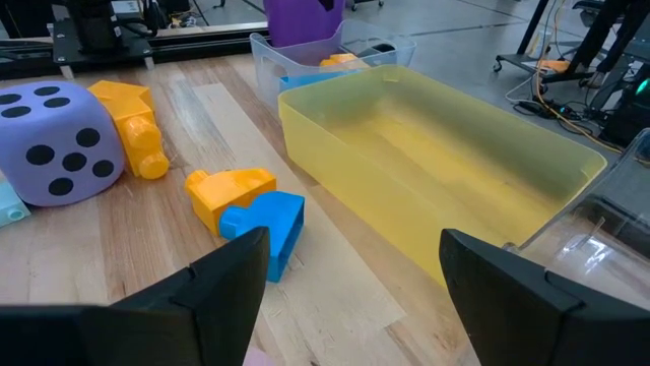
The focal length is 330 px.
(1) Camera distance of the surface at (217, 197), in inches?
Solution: about 10.3 inches
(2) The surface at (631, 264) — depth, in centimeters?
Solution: about 28.2 centimeters
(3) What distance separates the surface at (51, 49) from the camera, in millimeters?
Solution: about 488 millimeters
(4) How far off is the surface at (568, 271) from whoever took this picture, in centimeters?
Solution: about 27.2 centimeters
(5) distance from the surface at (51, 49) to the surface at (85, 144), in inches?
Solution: about 13.8 inches
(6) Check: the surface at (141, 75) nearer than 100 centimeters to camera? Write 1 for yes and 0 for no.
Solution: 1
